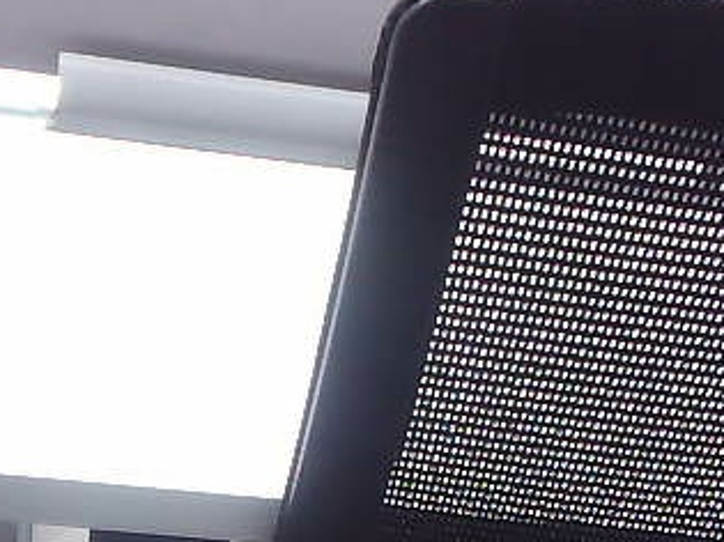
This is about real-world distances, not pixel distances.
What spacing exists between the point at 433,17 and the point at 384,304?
0.097 m

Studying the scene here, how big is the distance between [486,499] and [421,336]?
0.087m

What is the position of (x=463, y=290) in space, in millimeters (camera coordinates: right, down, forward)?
(34, 7, 358)

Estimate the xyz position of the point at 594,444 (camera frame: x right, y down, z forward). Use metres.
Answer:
(0.088, 0.066, 0.399)

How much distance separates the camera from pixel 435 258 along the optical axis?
34.7 cm

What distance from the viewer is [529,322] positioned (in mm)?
366

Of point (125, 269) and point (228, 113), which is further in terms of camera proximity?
point (228, 113)

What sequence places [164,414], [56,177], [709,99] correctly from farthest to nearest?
[56,177] → [164,414] → [709,99]

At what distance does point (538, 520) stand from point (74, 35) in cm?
85.8

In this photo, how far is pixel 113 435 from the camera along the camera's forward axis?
0.491 metres

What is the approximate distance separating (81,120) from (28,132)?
81 mm

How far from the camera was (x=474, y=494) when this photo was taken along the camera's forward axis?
41.0cm

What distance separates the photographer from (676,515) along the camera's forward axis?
419 millimetres

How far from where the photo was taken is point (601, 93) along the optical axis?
1.031 feet

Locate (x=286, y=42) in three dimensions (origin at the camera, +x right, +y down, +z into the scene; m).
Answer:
(-0.081, -0.239, 1.126)

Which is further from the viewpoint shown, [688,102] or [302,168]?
[302,168]

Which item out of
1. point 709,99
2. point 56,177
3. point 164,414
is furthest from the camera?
point 56,177

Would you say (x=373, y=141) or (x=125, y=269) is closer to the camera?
(x=373, y=141)

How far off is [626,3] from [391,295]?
0.114 meters

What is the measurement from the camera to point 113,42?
1.114 metres

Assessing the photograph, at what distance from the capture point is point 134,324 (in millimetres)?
616

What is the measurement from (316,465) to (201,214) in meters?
0.473

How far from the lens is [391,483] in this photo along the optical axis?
1.326 feet
